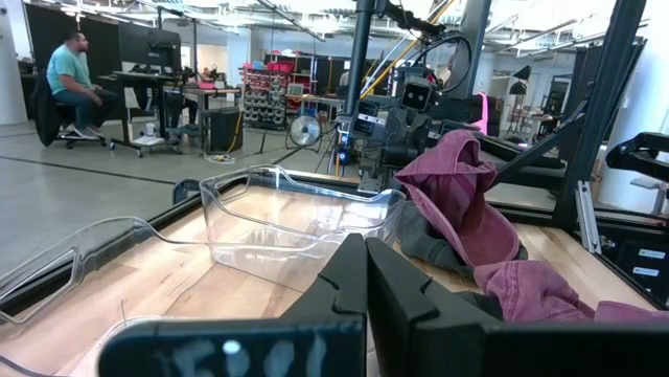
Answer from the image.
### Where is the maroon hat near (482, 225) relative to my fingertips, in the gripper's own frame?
Right 19.8 centimetres; down 15.7 centimetres; forward 34.7 centimetres.

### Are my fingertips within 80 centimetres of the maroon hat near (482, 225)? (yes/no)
Yes.

